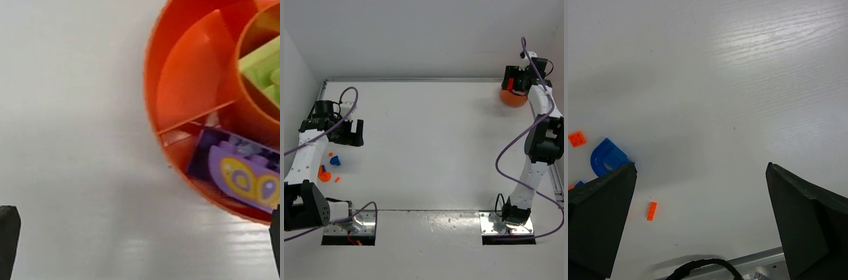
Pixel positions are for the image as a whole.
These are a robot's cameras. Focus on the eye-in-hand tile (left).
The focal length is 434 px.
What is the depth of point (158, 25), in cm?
22.5
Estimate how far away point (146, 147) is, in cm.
30.8
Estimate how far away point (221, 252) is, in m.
0.298
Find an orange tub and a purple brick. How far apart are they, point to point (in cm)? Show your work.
Orange tub: at (193, 66), depth ≈ 29.3 cm
Purple brick: at (259, 176), depth ≈ 19.5 cm
Offset across the image ≈ 7.2 cm
Depth offset = 29.3 - 19.5 = 9.8 cm
Distance = √(offset across the image² + depth offset²) = √(7.2² + 9.8²) = 12.2 cm
